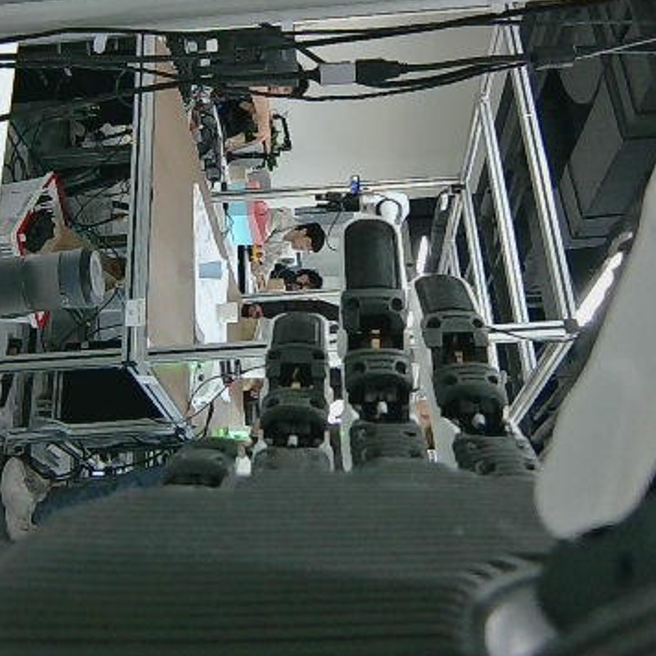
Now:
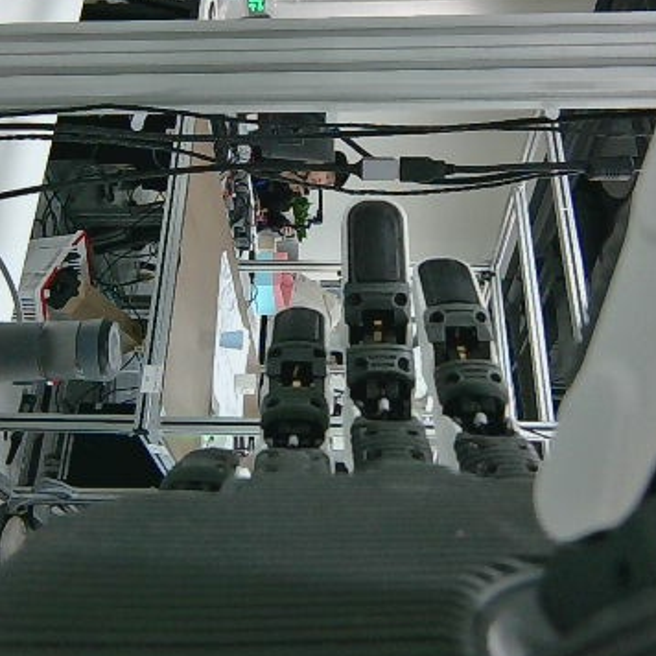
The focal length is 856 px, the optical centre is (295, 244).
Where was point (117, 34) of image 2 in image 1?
out of view
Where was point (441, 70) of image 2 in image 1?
out of view
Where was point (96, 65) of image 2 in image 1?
out of view
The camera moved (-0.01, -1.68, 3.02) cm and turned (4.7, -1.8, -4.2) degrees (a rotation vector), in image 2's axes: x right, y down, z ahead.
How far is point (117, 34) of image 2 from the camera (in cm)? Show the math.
Match in image 1: out of view, so can't triangulate
Estimated depth ≈ 57.8 cm
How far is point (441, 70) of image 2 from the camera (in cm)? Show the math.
Match in image 1: out of view, so can't triangulate
Estimated depth ≈ 55.5 cm
